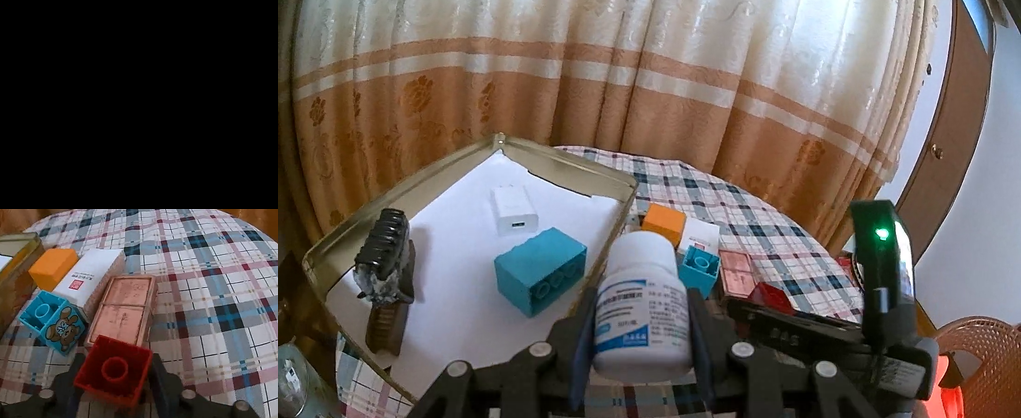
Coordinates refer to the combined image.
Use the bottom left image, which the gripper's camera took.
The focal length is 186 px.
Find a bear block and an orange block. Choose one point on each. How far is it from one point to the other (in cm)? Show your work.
Bear block: at (53, 324), depth ≈ 12.2 cm
Orange block: at (53, 269), depth ≈ 16.5 cm
Difference across the image ≈ 5.0 cm
Depth difference = 16.5 - 12.2 = 4.3 cm
Distance = √(difference across the image² + depth difference²) = √(5.0² + 4.3²) = 6.6 cm
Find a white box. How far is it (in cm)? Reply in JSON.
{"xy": [94, 277], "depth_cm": 15.9}
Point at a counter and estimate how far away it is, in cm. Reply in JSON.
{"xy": [219, 289], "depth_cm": 14.8}
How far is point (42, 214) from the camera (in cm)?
41.0
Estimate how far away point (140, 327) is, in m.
0.129
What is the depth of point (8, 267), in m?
0.169
